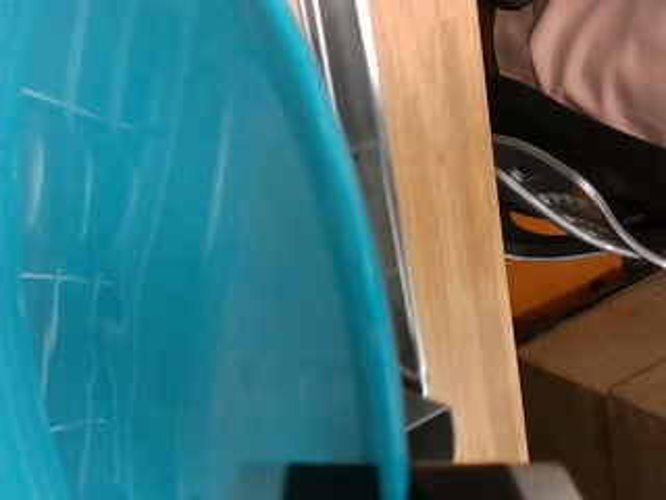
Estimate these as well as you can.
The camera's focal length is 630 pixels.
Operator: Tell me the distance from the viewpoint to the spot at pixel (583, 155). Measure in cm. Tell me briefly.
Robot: The z-distance from the camera to the spot at pixel (583, 155) is 63.2 cm.
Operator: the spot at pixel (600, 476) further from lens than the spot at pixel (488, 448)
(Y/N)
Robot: Y
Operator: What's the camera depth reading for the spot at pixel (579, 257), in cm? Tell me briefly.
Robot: Along the camera's viewing axis, the spot at pixel (579, 257) is 89.8 cm out.
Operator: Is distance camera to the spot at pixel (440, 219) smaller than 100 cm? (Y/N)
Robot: Y
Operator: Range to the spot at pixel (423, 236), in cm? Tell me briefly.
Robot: The depth of the spot at pixel (423, 236) is 48.1 cm.
